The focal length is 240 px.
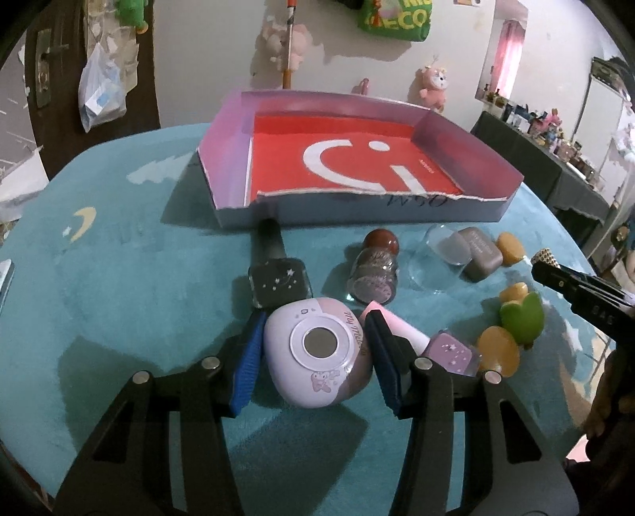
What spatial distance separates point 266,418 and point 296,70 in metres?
1.245

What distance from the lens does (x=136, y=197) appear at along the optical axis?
20.7cm

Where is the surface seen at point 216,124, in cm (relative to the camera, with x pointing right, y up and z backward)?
(-8.4, 10.8, -17.4)

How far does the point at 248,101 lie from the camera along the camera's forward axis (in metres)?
0.287

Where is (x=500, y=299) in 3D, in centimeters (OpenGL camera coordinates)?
(15.6, -3.9, -16.1)

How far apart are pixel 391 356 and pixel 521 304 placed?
0.414 feet

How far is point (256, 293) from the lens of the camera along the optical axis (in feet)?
0.418

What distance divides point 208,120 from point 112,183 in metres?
1.066

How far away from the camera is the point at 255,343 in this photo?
0.309 feet

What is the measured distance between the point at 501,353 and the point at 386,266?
0.098 metres

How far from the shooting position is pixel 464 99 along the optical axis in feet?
3.342

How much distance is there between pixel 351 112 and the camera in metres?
0.326

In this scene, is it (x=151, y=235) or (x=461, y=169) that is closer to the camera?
(x=151, y=235)

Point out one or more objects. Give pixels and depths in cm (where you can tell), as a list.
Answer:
- shallow cardboard box [230,167]
- teal plush cloth [118,278]: 14.0 cm
- pink compact case [317,357]: 9.2 cm
- black square polish bottle [277,280]: 13.4 cm
- shiny green toy [521,317]: 12.1 cm
- lilac bottle [448,349]: 11.1 cm

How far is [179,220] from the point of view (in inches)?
7.37

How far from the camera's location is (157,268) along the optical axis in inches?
5.98

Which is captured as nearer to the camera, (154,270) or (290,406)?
(290,406)

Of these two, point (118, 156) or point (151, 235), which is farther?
point (118, 156)
